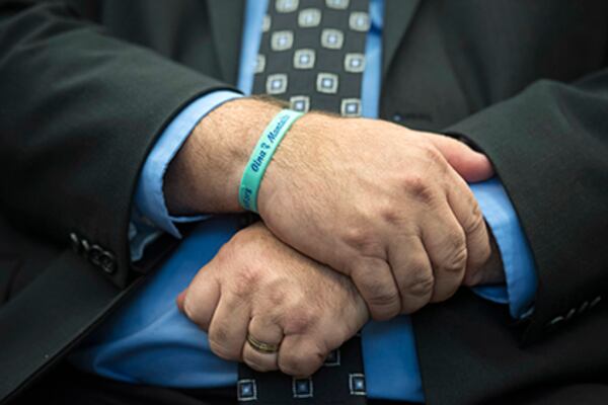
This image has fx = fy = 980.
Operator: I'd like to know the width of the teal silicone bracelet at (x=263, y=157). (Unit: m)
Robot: 0.011 metres
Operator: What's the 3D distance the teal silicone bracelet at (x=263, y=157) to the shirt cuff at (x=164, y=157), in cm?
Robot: 6.5 centimetres
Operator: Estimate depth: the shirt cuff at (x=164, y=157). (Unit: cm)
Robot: 60.1 centimetres
